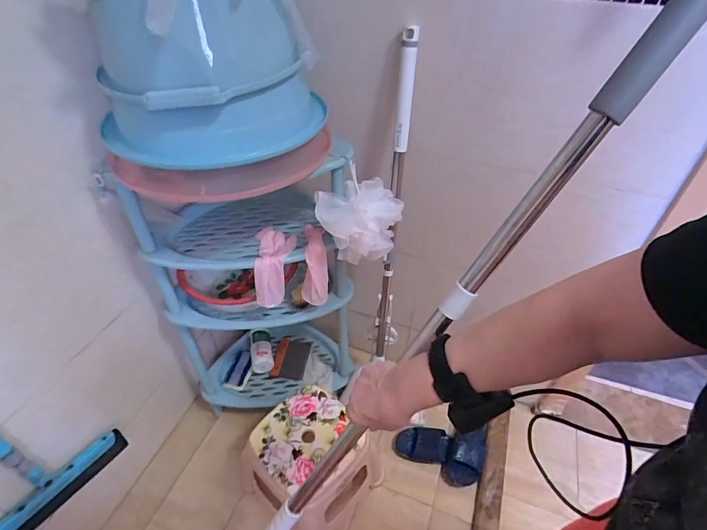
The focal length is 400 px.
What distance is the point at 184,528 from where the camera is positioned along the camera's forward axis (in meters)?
1.073

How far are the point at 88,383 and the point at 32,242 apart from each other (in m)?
0.373

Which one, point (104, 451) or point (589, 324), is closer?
point (589, 324)

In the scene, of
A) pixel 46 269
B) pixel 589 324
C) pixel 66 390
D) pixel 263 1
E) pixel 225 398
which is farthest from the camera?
pixel 225 398

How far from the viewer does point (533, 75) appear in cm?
68.9

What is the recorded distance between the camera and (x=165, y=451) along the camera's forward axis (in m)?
1.111

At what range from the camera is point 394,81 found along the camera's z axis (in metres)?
0.981

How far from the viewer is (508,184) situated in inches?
34.66

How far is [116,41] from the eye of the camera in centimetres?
57.0

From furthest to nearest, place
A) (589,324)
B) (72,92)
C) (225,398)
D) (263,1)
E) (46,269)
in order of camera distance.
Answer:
(225,398), (46,269), (72,92), (263,1), (589,324)

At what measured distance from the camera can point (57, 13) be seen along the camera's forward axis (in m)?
0.620

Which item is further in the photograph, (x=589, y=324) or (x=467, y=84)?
(x=467, y=84)

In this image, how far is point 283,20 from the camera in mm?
608

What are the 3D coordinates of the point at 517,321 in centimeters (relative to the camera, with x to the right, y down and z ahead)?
(14.5, 5.0, 35.6)

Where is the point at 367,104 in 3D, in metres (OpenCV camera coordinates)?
(0.037, -0.436, 1.094)

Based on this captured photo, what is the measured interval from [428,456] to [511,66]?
100.7cm

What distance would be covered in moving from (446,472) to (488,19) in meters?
1.099

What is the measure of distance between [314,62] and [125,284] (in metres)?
0.645

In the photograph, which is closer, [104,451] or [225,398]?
[104,451]

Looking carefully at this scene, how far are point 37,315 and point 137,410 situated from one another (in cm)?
40.9

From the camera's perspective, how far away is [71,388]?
0.865m

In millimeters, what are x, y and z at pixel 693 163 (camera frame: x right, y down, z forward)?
(624, -186, 737)

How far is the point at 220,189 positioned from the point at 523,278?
0.731 m
